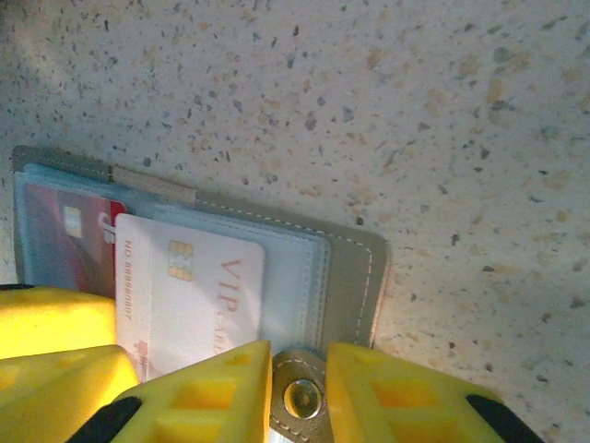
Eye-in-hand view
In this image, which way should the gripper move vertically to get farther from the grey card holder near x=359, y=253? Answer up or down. down
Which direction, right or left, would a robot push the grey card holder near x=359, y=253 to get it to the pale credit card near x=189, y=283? left
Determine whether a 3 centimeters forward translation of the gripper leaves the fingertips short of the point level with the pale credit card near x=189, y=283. no
